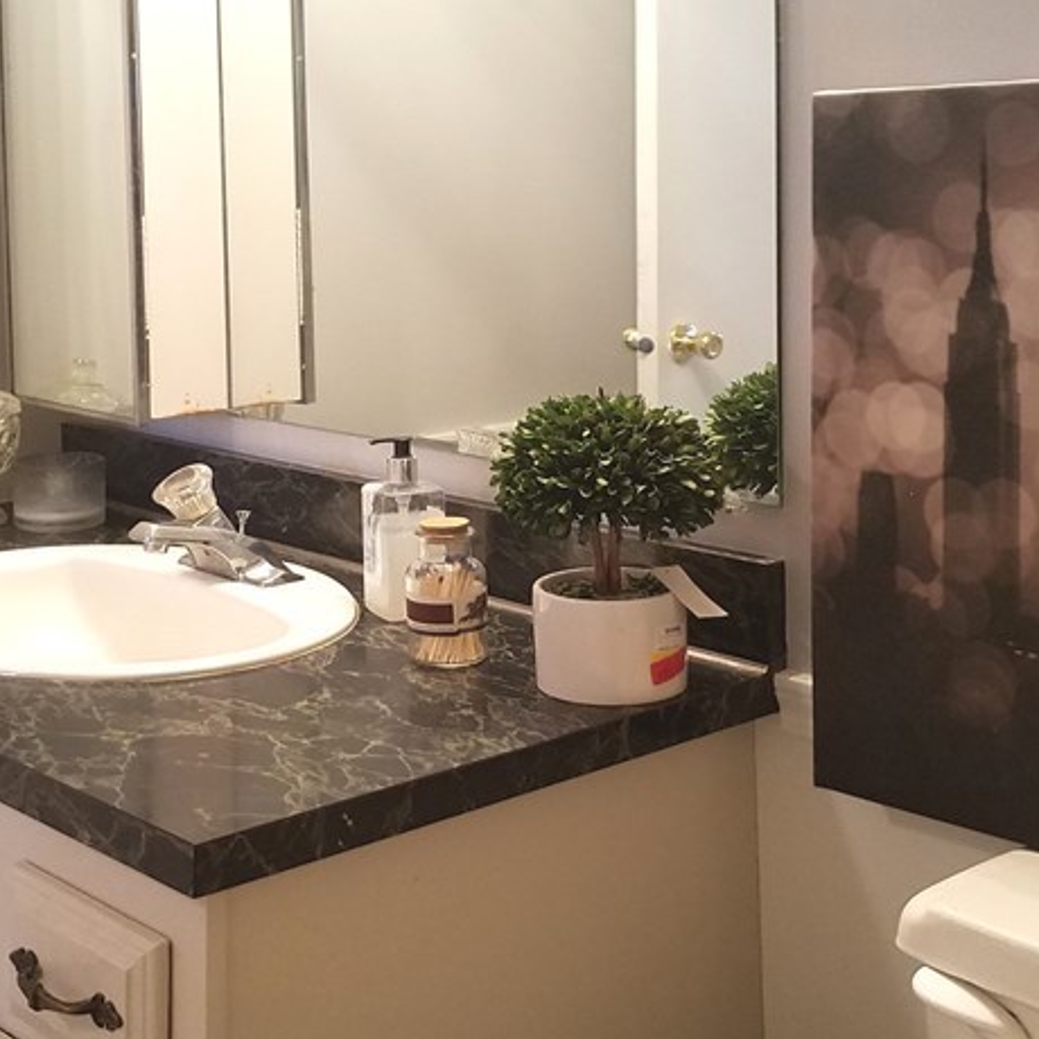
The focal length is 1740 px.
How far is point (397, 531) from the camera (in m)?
1.75
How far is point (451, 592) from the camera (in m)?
1.57
